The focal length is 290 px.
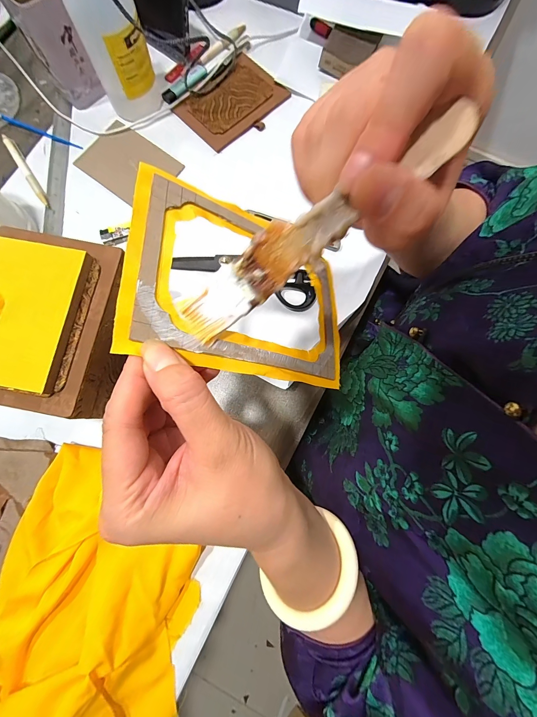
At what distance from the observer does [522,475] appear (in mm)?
152

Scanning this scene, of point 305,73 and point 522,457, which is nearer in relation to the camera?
point 522,457

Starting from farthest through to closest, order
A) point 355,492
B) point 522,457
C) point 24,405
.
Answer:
point 24,405, point 355,492, point 522,457

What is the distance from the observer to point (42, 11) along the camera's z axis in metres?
0.349

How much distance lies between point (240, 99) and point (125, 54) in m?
0.161

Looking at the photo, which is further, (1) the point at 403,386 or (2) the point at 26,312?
(2) the point at 26,312

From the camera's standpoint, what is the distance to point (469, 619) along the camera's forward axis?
151 millimetres

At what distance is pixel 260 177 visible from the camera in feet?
1.519

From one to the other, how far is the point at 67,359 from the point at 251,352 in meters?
0.213

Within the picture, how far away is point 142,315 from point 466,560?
21.0 centimetres

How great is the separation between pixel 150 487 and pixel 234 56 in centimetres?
63.7

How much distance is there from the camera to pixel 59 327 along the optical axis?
26.8 centimetres

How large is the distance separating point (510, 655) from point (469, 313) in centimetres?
19.7

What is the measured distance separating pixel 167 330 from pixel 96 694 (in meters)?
0.371

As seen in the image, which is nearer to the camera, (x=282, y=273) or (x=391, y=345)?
(x=282, y=273)

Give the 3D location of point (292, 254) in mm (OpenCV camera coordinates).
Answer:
(11, -47, 132)

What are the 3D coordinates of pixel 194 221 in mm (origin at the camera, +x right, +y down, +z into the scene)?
(-43, -78, 165)

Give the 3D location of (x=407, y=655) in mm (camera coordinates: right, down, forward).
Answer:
(89, 192, 186)

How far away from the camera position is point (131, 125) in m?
0.437

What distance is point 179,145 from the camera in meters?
0.434

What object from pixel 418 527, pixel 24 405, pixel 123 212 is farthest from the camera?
pixel 123 212

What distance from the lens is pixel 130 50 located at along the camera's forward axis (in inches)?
14.30

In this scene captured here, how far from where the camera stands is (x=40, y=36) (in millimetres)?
369
